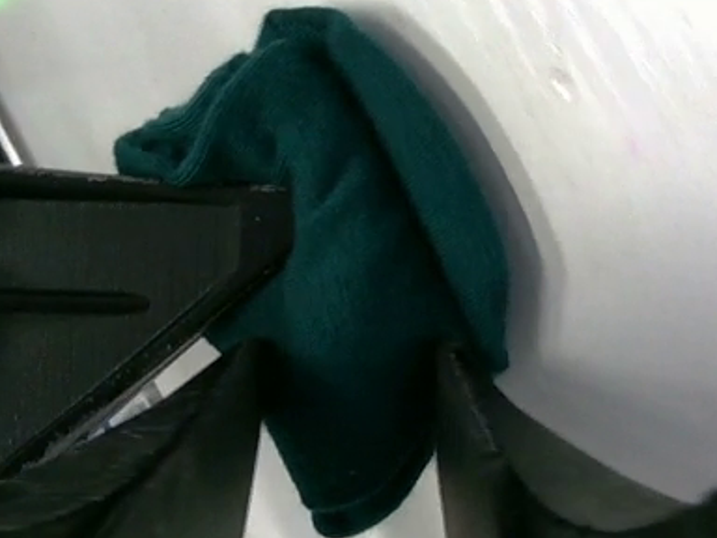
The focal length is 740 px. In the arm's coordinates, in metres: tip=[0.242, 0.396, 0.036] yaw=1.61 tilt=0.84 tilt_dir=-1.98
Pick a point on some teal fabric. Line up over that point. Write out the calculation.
Teal fabric: at (393, 271)
Going straight down, the gripper lands at: (347, 358)
Gap right in the image ≈ 0.010 m
Gap up in the image ≈ 0.024 m
Image right, in the arm's axes = (cos(yaw), sin(yaw)) = (cos(1.61), sin(1.61)) = (-0.039, 0.999)
Image up, in the arm's axes = (-sin(yaw), cos(yaw)) = (-0.999, -0.039)
Move = gap right * image right + gap up * image up = 0.010 * (-0.039, 0.999) + 0.024 * (-0.999, -0.039) = (-0.024, 0.009) m
Goal = tip + move = (0.242, 0.396) + (-0.024, 0.009) = (0.218, 0.405) m
Length of the move = sqrt((-0.024)^2 + 0.009^2) = 0.026 m
Lined up before moving (within 0.02 m)? 0.026 >= 0.02, so no
